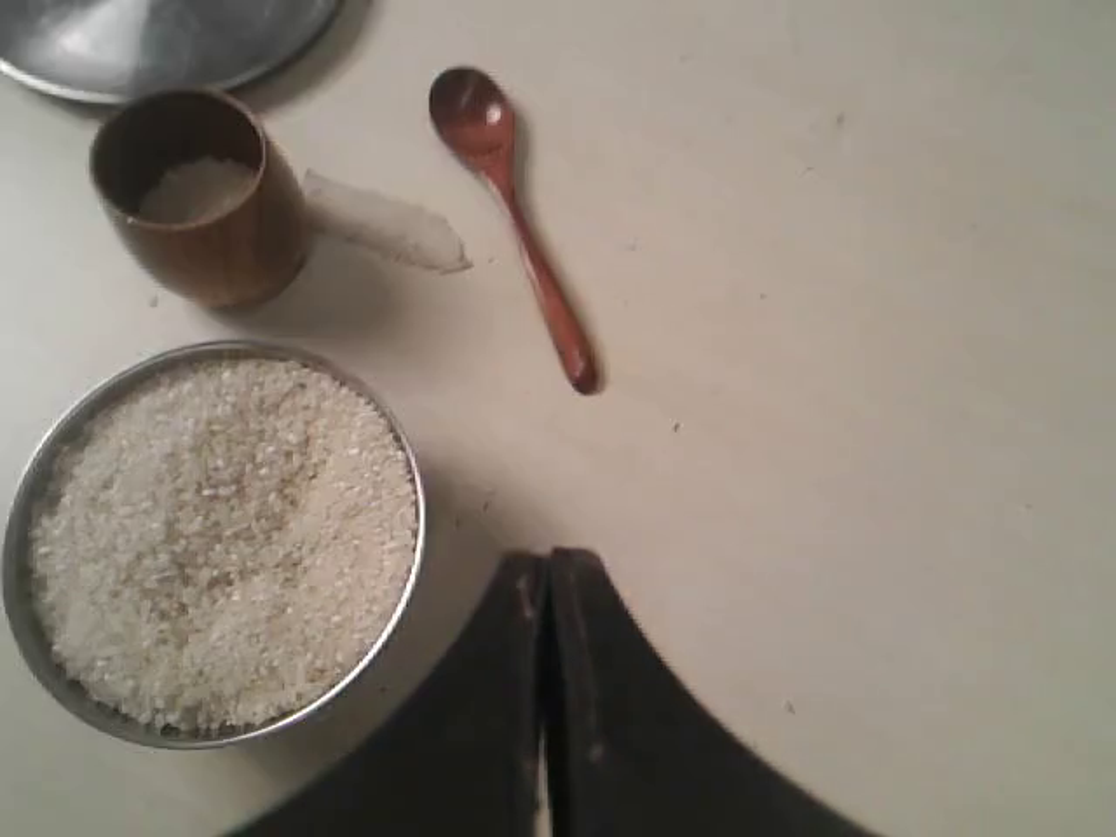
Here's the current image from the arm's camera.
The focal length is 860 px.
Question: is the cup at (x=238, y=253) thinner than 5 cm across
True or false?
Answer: False.

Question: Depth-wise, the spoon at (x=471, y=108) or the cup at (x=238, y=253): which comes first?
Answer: The cup.

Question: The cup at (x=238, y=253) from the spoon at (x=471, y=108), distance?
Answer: About 15 cm.

